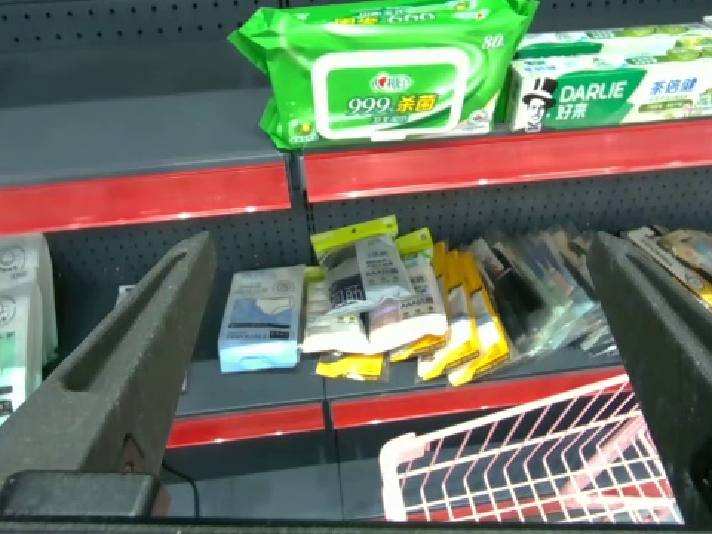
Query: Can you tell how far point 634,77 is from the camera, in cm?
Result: 40.9
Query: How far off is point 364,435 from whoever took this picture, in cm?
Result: 101.3
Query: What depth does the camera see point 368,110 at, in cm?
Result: 37.0
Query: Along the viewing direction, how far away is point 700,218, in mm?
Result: 972
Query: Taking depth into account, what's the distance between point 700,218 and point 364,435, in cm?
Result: 82.1
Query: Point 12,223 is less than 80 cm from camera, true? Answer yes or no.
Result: Yes
